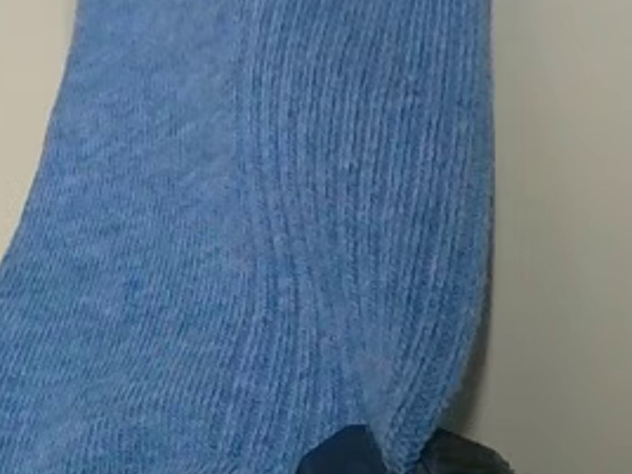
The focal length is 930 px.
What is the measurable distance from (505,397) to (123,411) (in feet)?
0.151

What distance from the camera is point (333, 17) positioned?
128 millimetres

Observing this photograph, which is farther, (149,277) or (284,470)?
(149,277)

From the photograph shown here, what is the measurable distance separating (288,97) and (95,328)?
3.9cm

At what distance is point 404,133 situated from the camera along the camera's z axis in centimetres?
11.5

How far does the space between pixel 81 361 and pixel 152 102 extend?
0.041 meters

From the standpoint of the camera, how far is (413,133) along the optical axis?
4.52 inches

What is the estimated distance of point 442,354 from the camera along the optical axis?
0.099 metres

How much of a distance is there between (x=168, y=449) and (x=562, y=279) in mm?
48

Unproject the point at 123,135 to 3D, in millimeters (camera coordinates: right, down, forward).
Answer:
(-29, -15, 141)

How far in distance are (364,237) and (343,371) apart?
1.7 cm

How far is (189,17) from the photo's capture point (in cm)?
14.4

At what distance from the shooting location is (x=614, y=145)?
112 mm

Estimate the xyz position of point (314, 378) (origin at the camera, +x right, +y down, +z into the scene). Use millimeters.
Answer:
(0, 15, 101)

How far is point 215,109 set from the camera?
0.423ft

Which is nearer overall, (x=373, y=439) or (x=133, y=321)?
(x=373, y=439)

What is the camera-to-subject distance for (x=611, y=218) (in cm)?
10.6

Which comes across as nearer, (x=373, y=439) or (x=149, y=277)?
(x=373, y=439)

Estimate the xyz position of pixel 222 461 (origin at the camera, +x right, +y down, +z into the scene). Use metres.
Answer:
(-0.010, 0.025, 0.101)

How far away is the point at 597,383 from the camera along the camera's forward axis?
0.096m

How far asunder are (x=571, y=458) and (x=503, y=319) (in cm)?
1.7
